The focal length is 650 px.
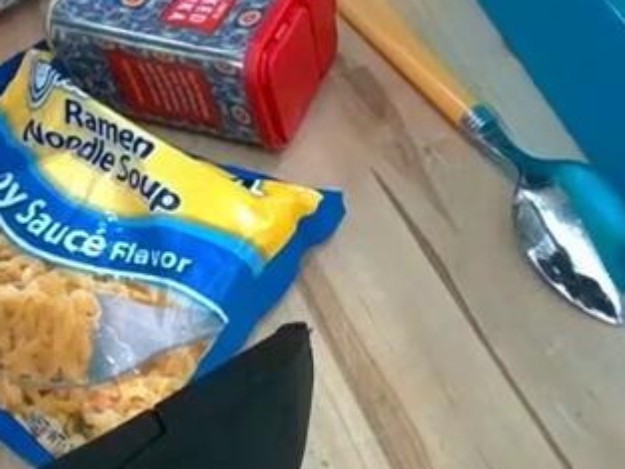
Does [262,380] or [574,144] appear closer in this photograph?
[262,380]

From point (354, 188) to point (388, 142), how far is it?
0.98 inches

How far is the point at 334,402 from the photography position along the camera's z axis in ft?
0.652

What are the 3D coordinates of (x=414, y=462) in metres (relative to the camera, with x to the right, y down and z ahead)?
(0.030, 0.066, 0.185)

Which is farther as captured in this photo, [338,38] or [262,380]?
[338,38]

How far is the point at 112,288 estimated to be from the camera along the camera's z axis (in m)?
0.191

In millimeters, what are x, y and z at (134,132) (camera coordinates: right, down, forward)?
(-51, -30, 207)

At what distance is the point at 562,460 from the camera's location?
0.585 ft

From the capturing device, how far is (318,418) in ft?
0.646

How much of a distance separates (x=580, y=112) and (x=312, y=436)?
14.4 centimetres

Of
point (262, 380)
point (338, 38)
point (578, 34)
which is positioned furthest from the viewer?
point (338, 38)

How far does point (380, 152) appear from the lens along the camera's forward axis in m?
0.249

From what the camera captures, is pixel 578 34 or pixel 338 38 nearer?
pixel 578 34

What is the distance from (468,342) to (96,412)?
10.7 centimetres

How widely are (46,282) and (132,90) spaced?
8.5cm

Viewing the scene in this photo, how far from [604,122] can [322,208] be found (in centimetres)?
9.9

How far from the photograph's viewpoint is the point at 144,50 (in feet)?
0.759

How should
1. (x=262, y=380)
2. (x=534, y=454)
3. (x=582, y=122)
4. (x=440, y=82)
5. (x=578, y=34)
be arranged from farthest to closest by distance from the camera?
(x=440, y=82) > (x=582, y=122) > (x=578, y=34) > (x=534, y=454) > (x=262, y=380)

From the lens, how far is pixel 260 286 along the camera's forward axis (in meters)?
0.205

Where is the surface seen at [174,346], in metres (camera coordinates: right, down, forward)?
(-0.036, 0.030, 0.185)

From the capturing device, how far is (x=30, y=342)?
0.627 feet

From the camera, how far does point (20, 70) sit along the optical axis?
0.805 feet
